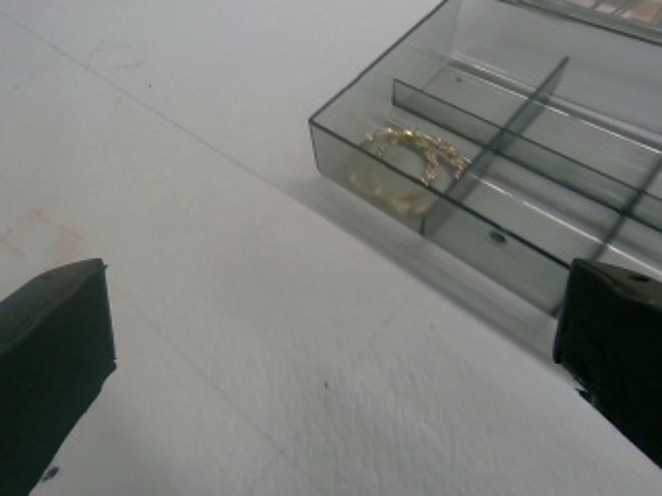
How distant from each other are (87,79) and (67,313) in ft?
0.939

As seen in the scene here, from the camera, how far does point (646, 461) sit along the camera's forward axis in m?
0.161

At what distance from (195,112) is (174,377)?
16.1cm

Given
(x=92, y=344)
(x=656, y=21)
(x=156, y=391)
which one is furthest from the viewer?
(x=656, y=21)

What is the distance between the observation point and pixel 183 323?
0.197 metres

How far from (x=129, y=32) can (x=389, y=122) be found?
0.706ft

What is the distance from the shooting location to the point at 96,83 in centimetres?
29.0

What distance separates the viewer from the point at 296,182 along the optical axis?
0.765ft

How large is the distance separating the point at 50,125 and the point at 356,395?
0.254m

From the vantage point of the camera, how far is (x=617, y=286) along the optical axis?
8.0 cm

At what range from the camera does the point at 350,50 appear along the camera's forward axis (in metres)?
0.285

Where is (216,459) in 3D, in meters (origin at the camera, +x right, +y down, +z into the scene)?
(-0.044, 0.081, 0.168)

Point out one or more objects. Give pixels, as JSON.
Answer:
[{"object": "gold chain", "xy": [412, 156]}]

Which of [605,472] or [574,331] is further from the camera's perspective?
[605,472]

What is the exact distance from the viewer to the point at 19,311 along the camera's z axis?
6.5cm

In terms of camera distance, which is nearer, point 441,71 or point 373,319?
point 373,319

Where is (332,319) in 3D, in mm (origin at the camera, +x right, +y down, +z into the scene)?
(0, 31, 194)

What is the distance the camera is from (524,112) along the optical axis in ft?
0.749
